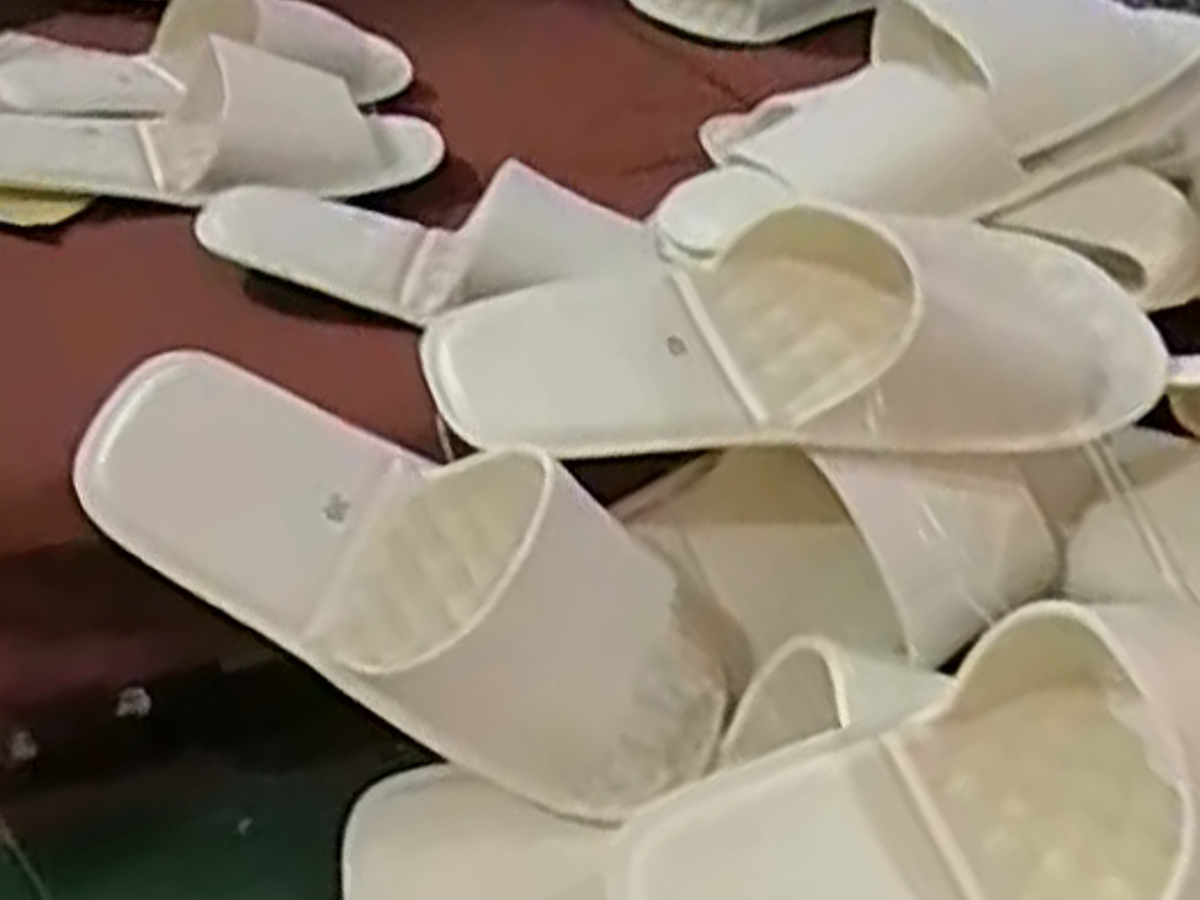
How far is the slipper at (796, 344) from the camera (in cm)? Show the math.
Opposite edges: (421, 344), (1161, 335)
Actual size across the view ≈ 27.0 cm
Apparent size = √((1161 − 421)² + (344 − 335)²) = 740 px
Focal length ≈ 1490 px
Distance = focal length × actual size / apparent size = 1490 × 27.0 / 740 = 54.4 cm
